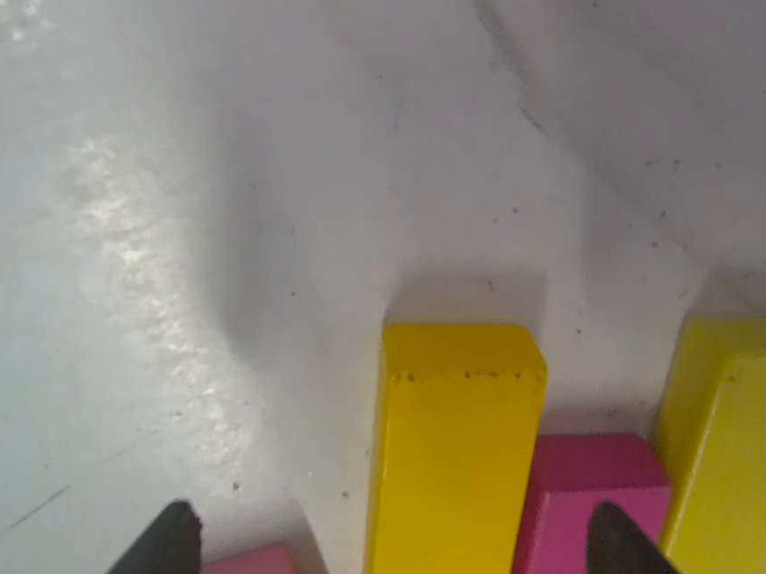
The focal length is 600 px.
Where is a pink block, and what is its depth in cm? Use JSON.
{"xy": [587, 470], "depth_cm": 12.3}
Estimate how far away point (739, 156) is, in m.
0.115
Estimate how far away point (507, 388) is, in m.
0.108
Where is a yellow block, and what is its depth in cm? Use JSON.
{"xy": [463, 378], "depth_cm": 10.6}
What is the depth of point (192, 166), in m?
0.103
